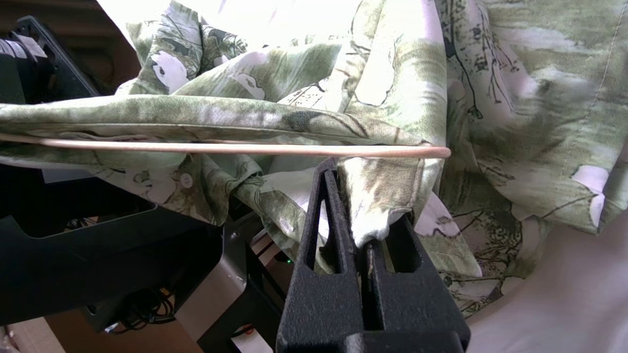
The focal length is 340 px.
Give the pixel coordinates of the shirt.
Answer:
(383, 202)

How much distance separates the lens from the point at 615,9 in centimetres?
18.1

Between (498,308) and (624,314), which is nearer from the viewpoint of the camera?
(624,314)

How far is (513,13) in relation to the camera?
194mm

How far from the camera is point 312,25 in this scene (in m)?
0.297

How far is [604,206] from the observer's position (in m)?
0.192

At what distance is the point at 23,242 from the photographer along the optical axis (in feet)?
0.989

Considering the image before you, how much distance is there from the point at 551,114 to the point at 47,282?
415mm

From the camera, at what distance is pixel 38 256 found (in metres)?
0.304

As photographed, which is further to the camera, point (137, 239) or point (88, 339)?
point (88, 339)

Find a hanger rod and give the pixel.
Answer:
[247, 147]

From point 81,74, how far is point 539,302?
0.639 metres

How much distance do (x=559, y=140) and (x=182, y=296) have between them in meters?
0.488

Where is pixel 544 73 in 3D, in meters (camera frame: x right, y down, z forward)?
(0.129, -0.058, 0.186)

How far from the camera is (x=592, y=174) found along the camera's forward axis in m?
0.184

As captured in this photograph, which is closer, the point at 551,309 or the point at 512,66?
the point at 512,66

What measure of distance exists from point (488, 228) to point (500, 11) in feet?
0.440

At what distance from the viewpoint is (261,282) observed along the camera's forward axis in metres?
0.445

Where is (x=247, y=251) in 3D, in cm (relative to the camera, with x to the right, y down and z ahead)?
(-9.1, 10.4, 46.6)
